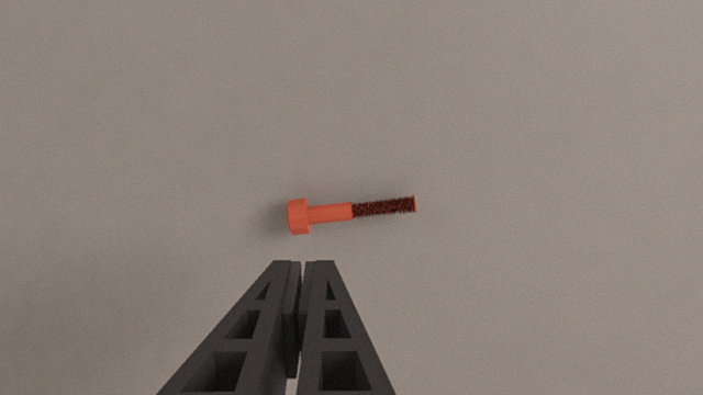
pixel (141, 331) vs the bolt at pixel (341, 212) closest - The bolt at pixel (341, 212).
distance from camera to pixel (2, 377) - 7.4 in.
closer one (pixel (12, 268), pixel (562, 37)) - Pixel (562, 37).
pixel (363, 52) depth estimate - 5.6 in.
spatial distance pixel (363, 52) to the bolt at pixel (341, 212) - 1.9 in.
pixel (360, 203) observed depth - 6.1 in.
